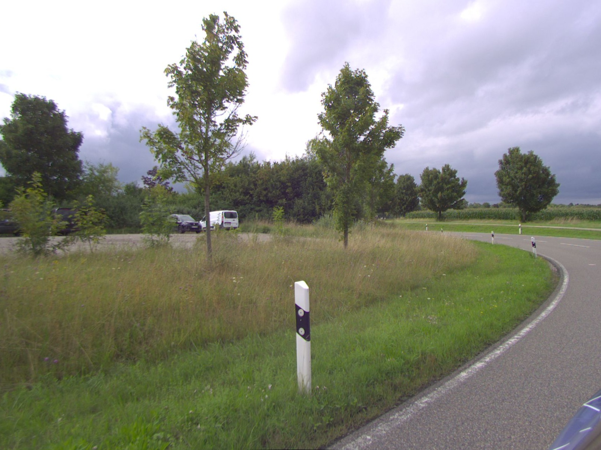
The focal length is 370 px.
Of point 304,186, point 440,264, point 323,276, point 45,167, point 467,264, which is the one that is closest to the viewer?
point 323,276

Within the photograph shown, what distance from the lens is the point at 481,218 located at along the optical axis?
209ft

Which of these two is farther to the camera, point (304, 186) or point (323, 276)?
point (304, 186)

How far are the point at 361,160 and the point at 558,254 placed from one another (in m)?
12.5

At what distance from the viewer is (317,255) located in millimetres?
11562

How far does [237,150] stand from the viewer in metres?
10.0

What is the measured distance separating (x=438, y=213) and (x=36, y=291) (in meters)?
71.7

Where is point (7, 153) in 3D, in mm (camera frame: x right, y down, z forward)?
(-23033, -5421, 28958)

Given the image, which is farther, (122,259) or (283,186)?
(283,186)

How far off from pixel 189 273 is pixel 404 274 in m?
5.54

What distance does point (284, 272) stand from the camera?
9.42m

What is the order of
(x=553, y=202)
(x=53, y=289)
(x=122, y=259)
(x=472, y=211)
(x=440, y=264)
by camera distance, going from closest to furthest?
1. (x=53, y=289)
2. (x=122, y=259)
3. (x=440, y=264)
4. (x=553, y=202)
5. (x=472, y=211)

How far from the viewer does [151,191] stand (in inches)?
1572

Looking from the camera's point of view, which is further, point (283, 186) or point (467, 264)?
point (283, 186)

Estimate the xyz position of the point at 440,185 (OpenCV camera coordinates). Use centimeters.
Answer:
(2524, -698, 6775)

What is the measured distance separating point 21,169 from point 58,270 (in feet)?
89.0

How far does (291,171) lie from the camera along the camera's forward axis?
3786 centimetres

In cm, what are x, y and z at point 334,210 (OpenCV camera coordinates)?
(129, -54, 1411)

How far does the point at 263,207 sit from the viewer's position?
3815 centimetres

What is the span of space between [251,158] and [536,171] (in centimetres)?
3866

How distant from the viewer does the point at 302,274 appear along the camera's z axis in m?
9.34

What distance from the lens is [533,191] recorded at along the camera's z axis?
53.1 m

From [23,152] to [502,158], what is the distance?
194ft
